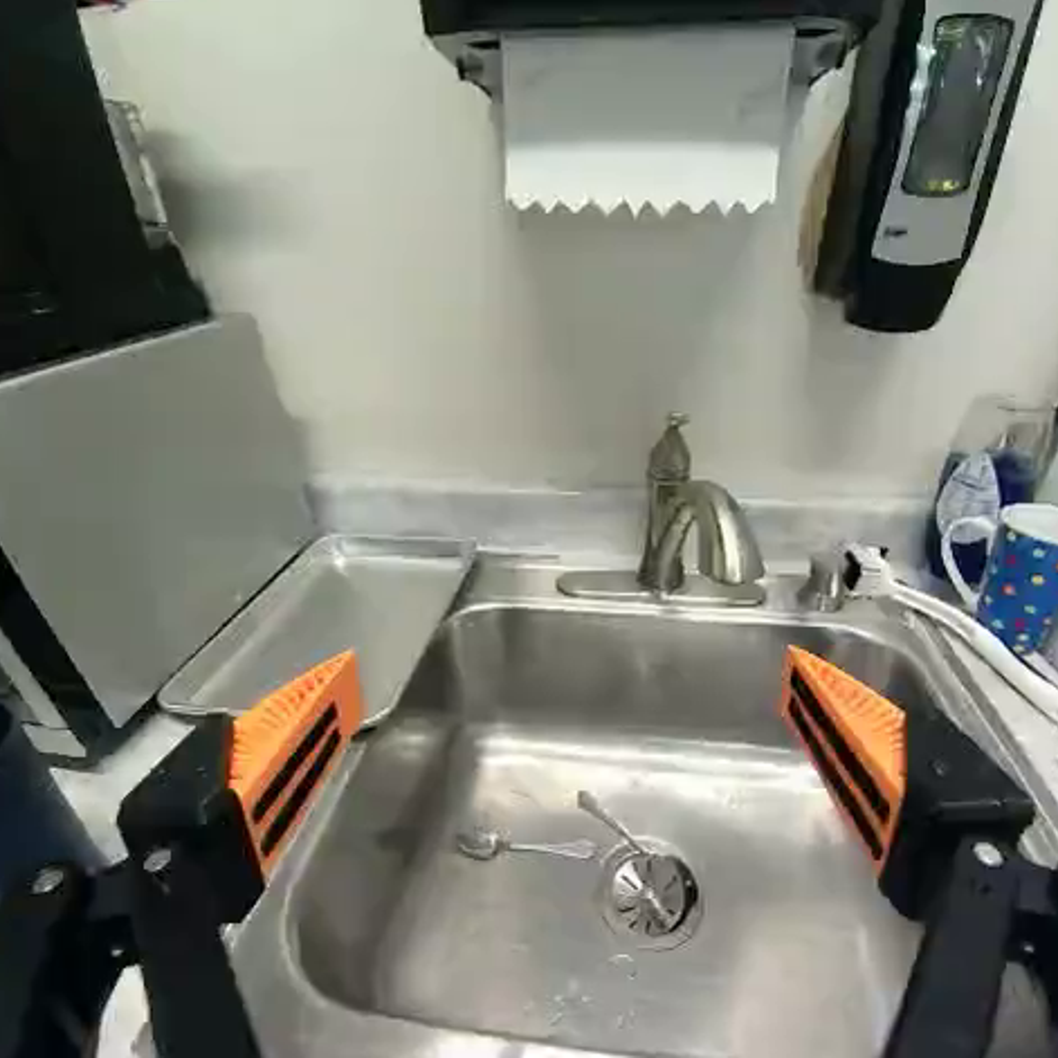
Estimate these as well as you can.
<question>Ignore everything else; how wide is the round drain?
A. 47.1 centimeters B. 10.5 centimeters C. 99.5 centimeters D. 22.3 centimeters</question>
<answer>B</answer>
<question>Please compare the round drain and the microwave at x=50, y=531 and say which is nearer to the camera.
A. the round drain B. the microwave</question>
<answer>B</answer>
